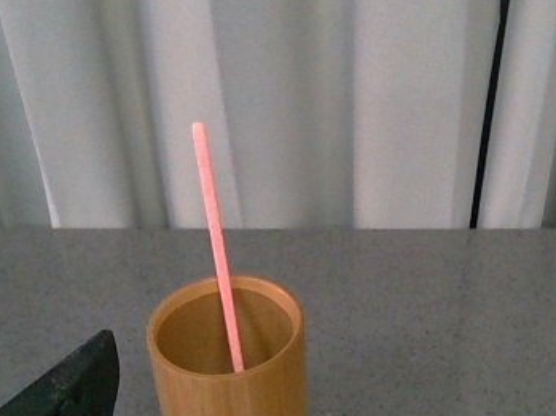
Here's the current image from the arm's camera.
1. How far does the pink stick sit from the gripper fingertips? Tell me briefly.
The fingertips are 264 mm from the pink stick.
